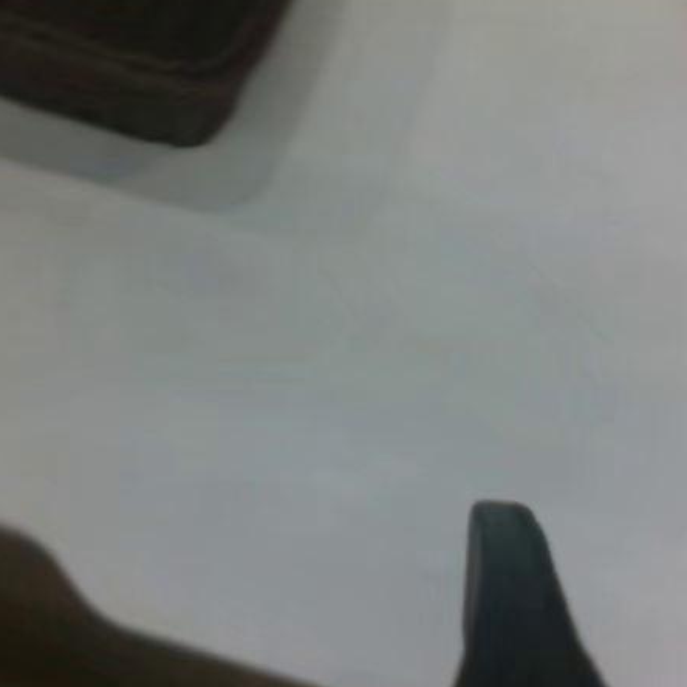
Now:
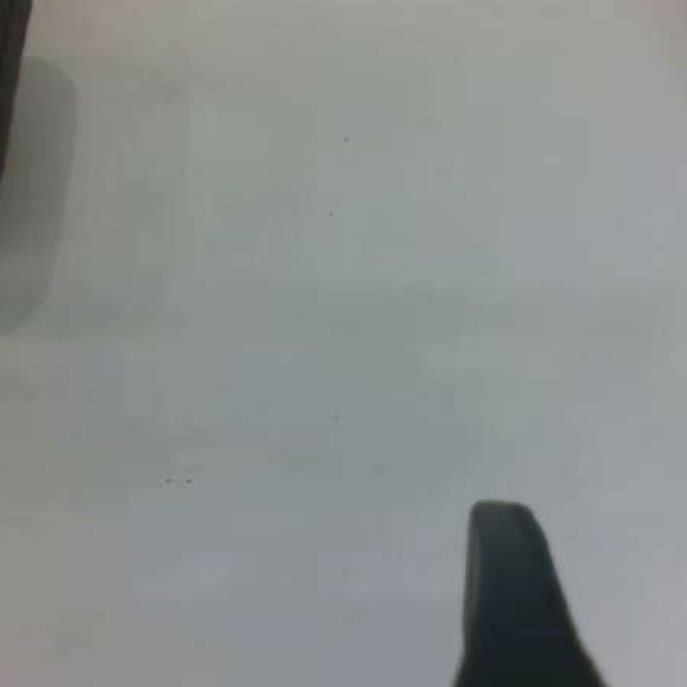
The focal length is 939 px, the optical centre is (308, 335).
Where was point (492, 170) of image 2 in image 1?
out of view
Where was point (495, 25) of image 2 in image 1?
out of view
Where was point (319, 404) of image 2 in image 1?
[505, 363]
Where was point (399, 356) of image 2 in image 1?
[601, 338]
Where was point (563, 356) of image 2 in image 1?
out of view
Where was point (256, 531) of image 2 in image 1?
[411, 466]
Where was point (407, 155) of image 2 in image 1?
[668, 134]
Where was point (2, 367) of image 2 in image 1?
[214, 243]
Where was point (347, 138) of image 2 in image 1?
[608, 101]
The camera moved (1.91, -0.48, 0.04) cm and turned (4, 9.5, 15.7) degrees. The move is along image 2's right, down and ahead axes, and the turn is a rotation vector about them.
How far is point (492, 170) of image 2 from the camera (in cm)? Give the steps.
In image 1: out of view, so can't triangulate
Depth by eye ≈ 56.1 cm
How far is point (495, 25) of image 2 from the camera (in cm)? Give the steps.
In image 1: out of view, so can't triangulate
Depth by eye ≈ 62.5 cm
